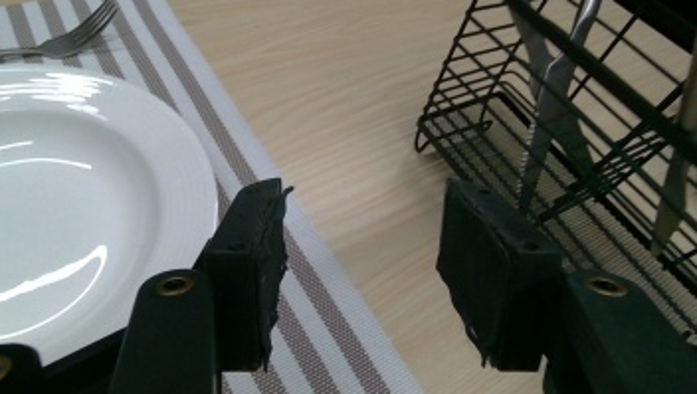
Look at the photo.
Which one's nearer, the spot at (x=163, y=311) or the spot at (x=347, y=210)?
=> the spot at (x=163, y=311)
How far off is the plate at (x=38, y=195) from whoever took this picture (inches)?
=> approximately 9.0 inches
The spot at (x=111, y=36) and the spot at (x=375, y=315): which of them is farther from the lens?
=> the spot at (x=111, y=36)
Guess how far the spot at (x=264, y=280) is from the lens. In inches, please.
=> approximately 3.1 inches
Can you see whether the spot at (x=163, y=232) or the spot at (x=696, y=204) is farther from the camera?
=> the spot at (x=696, y=204)
